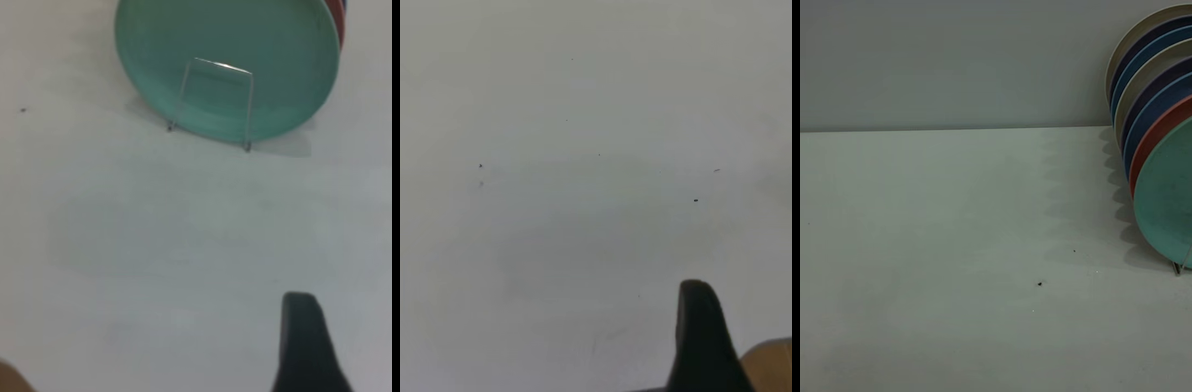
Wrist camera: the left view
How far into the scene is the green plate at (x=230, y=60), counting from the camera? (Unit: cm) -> 51.1 cm
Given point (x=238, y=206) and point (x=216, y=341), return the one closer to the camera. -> point (x=216, y=341)
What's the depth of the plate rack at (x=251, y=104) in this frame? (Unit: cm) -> 53.1 cm
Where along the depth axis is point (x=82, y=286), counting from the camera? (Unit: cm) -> 44.2 cm
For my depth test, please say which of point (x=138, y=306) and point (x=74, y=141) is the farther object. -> point (x=74, y=141)
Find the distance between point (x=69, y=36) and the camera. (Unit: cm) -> 60.4 cm
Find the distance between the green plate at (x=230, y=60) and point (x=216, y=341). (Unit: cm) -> 27.1 cm
